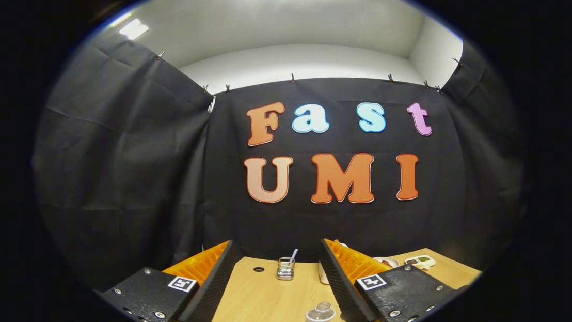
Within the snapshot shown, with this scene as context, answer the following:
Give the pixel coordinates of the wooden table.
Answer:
(263, 304)

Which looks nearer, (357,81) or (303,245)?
(303,245)

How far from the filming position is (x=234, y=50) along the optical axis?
6.508ft

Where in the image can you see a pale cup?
(323,274)

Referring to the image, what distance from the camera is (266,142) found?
1.013m

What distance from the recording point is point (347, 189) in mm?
824

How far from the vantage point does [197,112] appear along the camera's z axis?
1.051m

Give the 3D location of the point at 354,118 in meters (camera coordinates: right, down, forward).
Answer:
(0.420, -0.303, 0.956)

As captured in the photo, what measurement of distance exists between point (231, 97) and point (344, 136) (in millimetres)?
929

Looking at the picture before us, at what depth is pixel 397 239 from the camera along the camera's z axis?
27.32 inches

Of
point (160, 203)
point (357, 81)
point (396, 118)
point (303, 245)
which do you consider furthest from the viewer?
point (357, 81)

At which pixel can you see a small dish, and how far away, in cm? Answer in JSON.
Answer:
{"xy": [389, 260], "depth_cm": 56.1}

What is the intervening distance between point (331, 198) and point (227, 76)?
193.6cm

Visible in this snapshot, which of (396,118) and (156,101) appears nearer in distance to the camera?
(156,101)

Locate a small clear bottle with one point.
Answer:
(317, 321)

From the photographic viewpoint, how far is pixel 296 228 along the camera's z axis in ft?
2.699

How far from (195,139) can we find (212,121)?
8.91 inches

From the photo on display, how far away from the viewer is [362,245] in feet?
2.382

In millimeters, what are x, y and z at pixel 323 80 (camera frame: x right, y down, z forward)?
(292, -704, 1131)

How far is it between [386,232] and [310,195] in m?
0.496

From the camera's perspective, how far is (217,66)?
189.5 cm
